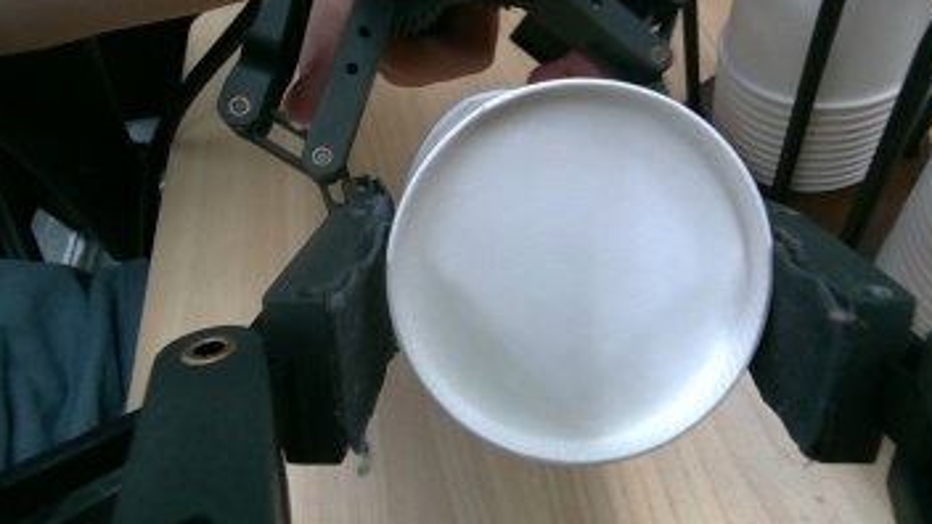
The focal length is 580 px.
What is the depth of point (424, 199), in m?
0.082
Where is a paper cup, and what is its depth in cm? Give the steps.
Position in the image: (581, 239)
Endpoints: (387, 271), (769, 271)
Size in the image = 769 − 387 = 382 px
True size ≈ 5.5 cm
Depth = focal length × true size ÷ size in the image = 580 × 5.5 ÷ 382 = 8.4 cm
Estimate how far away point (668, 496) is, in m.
0.194
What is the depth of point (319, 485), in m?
0.220
